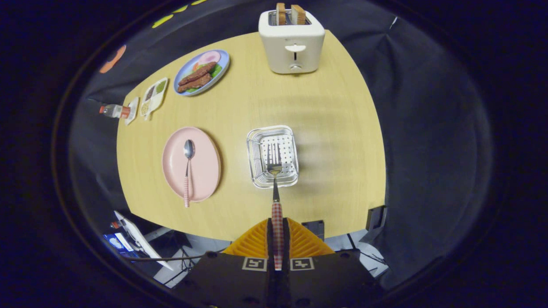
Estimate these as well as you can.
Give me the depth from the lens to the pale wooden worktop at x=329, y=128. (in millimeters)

309

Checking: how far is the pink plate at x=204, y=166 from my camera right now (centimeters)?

33.2

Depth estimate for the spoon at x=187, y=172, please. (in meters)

0.324

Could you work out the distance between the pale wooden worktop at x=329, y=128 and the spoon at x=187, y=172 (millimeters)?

380

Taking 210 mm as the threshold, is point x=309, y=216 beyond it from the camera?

Yes

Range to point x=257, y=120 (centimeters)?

32.8

